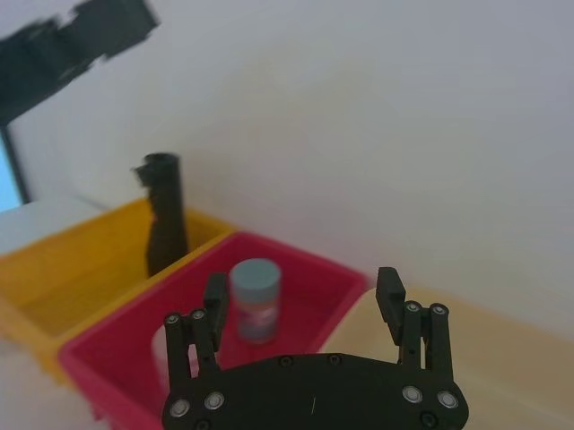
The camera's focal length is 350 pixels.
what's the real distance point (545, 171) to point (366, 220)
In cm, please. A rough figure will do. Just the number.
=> 16
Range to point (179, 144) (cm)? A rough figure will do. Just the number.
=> 47
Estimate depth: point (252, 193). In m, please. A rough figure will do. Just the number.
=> 0.43
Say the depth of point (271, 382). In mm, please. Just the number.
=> 108
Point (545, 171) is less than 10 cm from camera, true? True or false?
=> false
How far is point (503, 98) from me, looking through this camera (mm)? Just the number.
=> 262
